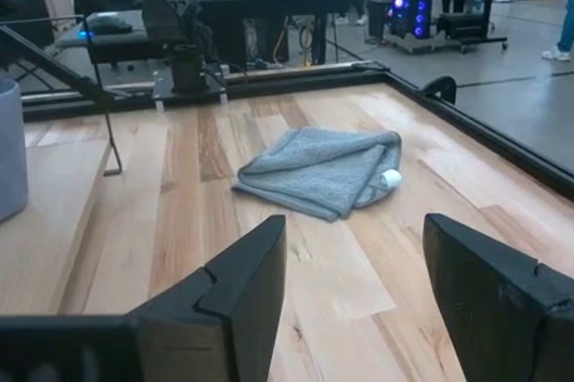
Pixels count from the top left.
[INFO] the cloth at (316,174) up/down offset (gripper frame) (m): 0.119 down
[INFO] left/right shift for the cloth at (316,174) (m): 0.010 to the left
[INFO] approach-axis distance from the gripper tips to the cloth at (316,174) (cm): 31.8
